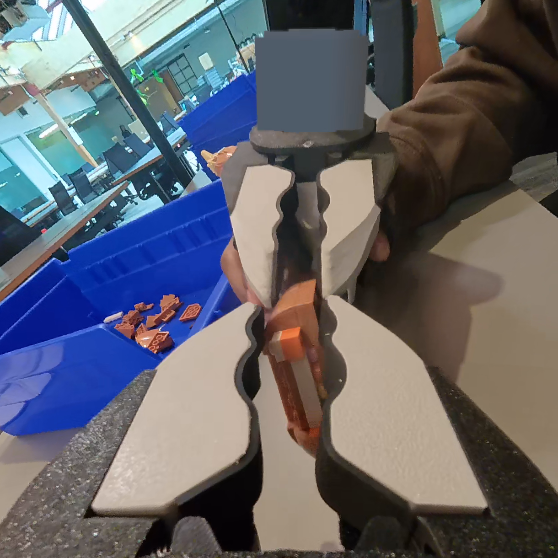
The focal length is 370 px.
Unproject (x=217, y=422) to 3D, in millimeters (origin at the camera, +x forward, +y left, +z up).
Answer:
(75, 13, -31)

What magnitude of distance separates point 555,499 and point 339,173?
16.8 centimetres

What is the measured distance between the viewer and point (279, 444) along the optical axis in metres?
0.211

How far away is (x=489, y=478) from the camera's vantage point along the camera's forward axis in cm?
6.1

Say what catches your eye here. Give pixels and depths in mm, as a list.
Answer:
- blue bin [51, 372]: 262 mm
- orange-brown lego assembly [296, 368]: 127 mm

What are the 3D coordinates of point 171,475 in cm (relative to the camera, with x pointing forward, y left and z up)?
(6.4, 2.0, -3.7)

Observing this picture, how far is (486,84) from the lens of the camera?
0.308 meters

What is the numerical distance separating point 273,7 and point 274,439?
0.230 meters

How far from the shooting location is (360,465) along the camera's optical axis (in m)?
0.064

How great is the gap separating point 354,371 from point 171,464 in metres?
0.047

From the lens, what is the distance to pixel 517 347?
0.622 ft

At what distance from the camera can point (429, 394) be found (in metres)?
0.081

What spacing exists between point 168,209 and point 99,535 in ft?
1.240

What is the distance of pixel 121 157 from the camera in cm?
479.3

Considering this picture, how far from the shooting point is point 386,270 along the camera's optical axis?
0.304 metres
